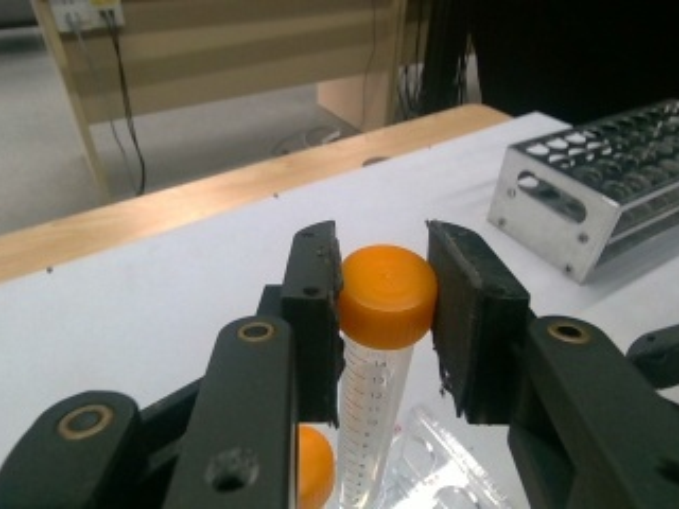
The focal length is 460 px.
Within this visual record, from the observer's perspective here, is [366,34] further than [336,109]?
No

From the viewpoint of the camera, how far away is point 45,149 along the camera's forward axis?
1.960 m

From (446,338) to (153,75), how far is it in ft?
4.953

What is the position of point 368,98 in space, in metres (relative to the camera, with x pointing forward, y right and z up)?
(2.042, 0.127, 0.692)

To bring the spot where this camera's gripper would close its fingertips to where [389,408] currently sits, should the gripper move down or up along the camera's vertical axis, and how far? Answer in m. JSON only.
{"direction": "down", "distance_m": 0.038}

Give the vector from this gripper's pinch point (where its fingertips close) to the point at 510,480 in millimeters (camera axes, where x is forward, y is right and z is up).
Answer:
(126, 79, -115)

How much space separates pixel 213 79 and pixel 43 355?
1.365 metres

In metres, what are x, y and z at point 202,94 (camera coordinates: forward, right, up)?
(1.487, -0.444, 0.520)

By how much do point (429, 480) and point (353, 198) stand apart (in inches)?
12.18

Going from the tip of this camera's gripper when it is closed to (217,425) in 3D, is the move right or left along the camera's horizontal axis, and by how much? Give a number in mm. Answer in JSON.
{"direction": "left", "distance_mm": 23}

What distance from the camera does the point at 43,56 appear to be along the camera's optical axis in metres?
2.979

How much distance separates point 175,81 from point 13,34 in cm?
297.2

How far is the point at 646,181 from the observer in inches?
13.23

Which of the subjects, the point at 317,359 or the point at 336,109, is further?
the point at 336,109

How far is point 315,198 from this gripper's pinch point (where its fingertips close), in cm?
33.6

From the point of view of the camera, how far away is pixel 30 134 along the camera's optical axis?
6.778 feet

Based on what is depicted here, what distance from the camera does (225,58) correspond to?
1.466 m

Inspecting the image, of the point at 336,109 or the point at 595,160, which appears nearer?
the point at 595,160

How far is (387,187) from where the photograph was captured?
46.2 centimetres

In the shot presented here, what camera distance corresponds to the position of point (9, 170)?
1813mm

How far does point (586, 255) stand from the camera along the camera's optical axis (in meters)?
0.344

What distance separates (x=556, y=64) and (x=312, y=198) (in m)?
1.080

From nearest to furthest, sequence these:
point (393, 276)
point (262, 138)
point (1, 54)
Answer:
point (393, 276) → point (262, 138) → point (1, 54)

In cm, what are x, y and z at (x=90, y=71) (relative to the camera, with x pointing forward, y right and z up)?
(128.2, -70.2, 51.7)

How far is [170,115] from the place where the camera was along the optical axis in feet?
7.469

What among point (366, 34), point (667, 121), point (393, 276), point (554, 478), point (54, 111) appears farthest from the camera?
point (54, 111)

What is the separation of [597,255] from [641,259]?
0.075 m
